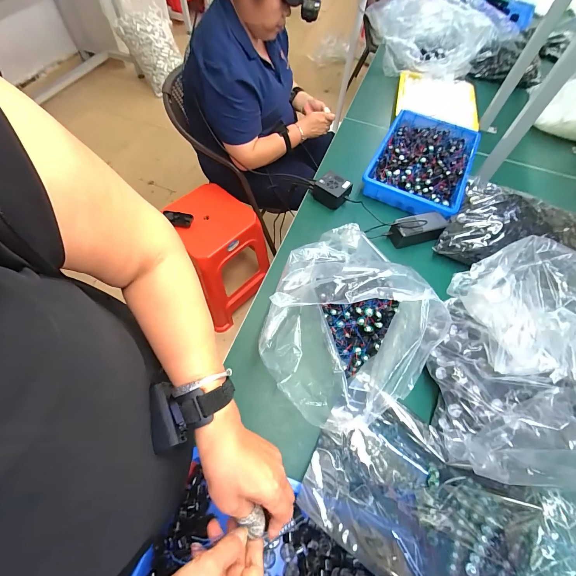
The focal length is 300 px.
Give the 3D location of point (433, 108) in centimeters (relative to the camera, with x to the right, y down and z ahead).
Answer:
(57.4, -70.7, 117.1)

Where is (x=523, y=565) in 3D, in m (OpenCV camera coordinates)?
(0.322, 0.380, 0.407)

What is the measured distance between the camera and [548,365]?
0.410m

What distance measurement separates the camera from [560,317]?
19.41 inches

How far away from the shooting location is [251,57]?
921 mm

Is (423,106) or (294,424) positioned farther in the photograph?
(423,106)

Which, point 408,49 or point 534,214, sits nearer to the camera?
point 534,214

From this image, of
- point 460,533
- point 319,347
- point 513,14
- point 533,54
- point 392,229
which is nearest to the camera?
point 460,533

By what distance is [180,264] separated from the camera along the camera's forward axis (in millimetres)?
299

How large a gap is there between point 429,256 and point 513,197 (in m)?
0.215

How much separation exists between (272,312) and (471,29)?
1.256 m

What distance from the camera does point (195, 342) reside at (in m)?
0.299

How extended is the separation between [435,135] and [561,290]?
1.896 feet

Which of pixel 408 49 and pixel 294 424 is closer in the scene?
pixel 294 424

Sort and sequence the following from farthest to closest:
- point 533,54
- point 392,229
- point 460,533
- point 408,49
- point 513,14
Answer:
point 513,14
point 408,49
point 533,54
point 392,229
point 460,533

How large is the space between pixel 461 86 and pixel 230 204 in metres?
0.949

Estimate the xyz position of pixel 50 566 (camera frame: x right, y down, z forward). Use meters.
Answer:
(-0.163, 0.191, 0.204)

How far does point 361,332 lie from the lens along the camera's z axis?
0.572 meters

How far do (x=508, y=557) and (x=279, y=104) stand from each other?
1187 mm

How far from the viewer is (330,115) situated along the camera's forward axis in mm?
1043

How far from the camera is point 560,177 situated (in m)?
0.902

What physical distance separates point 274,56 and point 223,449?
1.198m

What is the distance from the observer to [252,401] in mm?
569
